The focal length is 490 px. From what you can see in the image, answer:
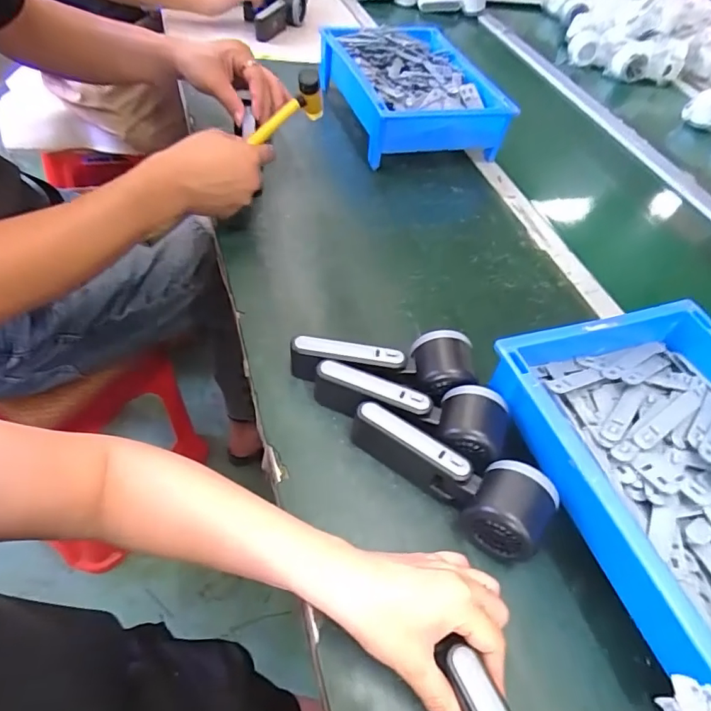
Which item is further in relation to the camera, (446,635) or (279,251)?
(279,251)

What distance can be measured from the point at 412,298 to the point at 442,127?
29.2cm

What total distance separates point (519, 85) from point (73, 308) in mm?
1322

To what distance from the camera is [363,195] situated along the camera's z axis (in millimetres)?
679

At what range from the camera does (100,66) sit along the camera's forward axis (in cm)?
70.9

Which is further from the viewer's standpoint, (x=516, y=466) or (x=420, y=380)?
(x=420, y=380)

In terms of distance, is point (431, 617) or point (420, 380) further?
point (420, 380)

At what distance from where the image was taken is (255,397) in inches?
17.13

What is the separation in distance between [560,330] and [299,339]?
8.85 inches

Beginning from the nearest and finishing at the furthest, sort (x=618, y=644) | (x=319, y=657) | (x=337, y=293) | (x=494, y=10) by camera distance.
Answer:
(x=319, y=657), (x=618, y=644), (x=337, y=293), (x=494, y=10)

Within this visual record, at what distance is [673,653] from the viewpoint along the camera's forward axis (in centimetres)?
30.3

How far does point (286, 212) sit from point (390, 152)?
0.607 ft

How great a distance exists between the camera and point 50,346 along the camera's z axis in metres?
0.626

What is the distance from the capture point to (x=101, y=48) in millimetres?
679

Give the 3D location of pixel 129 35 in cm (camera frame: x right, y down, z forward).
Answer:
(-29.0, -40.9, 64.3)

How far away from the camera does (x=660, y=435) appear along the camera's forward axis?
371 mm

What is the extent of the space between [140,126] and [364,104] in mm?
698

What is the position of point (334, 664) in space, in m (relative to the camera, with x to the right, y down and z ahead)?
(-0.014, 0.201, 0.310)

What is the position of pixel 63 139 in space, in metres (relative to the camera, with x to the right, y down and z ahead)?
(-0.727, -0.537, 1.240)

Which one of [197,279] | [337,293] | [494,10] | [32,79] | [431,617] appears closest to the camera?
[431,617]

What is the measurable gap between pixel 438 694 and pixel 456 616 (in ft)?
0.155

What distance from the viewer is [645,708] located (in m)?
0.323

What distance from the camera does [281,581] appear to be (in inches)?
11.98
